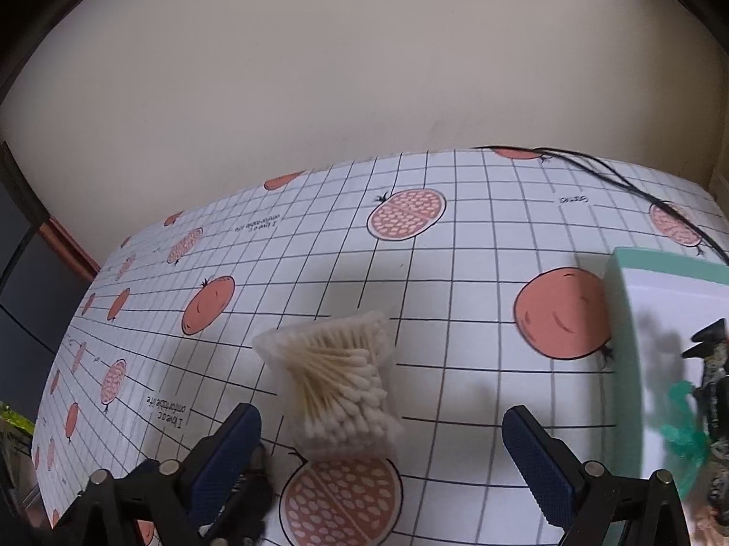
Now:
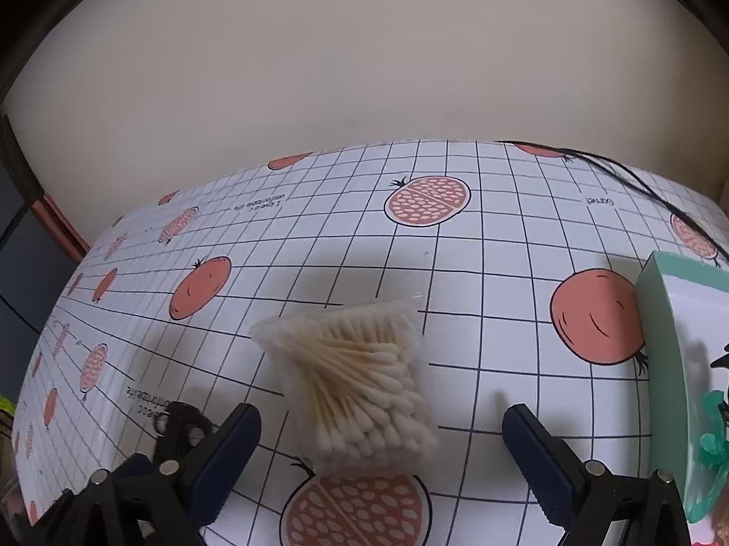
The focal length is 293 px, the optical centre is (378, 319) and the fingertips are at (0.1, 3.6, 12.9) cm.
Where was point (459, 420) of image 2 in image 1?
[426, 412]
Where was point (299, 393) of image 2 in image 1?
[289, 393]
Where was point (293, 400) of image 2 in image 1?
[285, 398]
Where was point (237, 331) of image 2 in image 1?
[242, 343]
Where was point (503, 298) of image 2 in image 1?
[470, 302]
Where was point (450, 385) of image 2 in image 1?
[420, 382]
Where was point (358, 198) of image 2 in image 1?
[344, 215]
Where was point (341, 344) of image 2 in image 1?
[324, 351]
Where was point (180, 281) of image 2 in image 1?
[190, 299]
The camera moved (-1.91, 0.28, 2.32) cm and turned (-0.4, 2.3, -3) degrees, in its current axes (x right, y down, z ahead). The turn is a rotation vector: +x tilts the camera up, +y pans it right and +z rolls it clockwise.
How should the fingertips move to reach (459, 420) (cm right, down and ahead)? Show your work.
Same point in image 1: (426, 412)
Lens distortion: small
Without the rotation = (426, 412) rotated by (0.4, -2.3, 3) degrees = (409, 411)
Parallax in x = 409 - 459 = -50 px
Pixels from centre = 409 - 378 = 31 px
Depth = (focal length * move right - pixels from centre * move ahead) / parallax = (293 * (-1.91) - 31 * 2.32) / (-50) = (-559.63 - 71.92) / (-50) = -631.55 / (-50) = 12.6 cm
Right of the camera ~ 3.7 cm
Down from the camera ~ 4.7 cm
Offset = (right, down, depth) - fingertips = (3.7, 4.7, 12.6) - (0.1, 3.6, 12.9) = (3.6, 1.1, -0.3) cm
Is that point where the fingertips would close? maybe
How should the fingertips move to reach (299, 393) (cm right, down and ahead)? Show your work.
Same point in image 1: (289, 393)
Lens distortion: too large to triangulate
Estimated depth ~ 11.2 cm
Right of the camera ~ -3.2 cm
Down from the camera ~ 3.0 cm
Offset = (right, down, depth) - fingertips = (-3.2, 3.0, 11.2) - (0.1, 3.6, 12.9) = (-3.3, -0.6, -1.7) cm
Is that point where the fingertips would close? maybe
